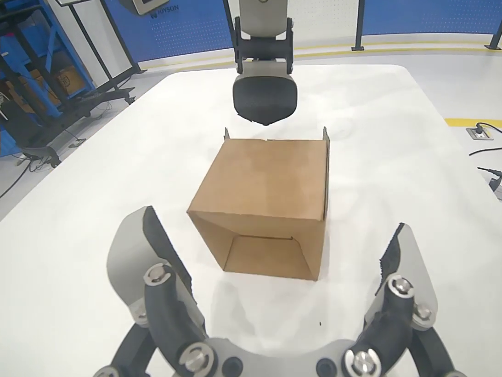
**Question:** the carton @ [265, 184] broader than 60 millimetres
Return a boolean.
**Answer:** True

